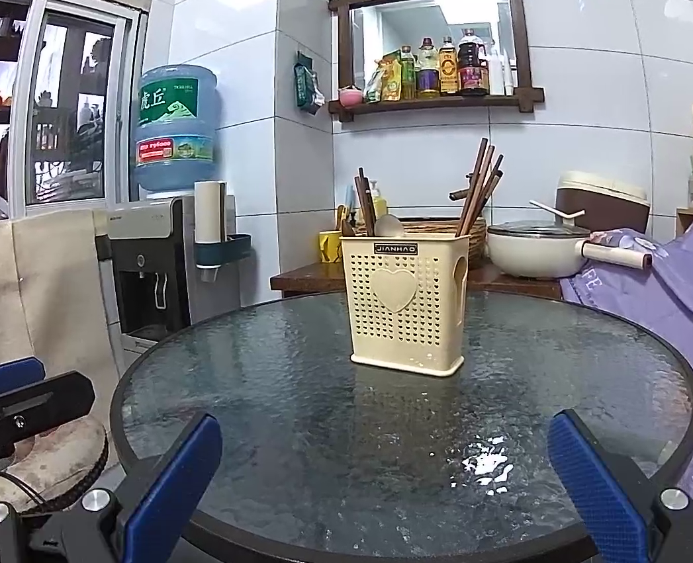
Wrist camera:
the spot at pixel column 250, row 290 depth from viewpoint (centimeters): 130.1
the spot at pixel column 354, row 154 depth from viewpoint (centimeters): 150.5
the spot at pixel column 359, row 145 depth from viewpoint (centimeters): 149.1
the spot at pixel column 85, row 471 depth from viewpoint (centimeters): 44.5
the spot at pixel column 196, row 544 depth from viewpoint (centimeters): 22.1
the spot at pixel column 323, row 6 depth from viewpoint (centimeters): 135.0
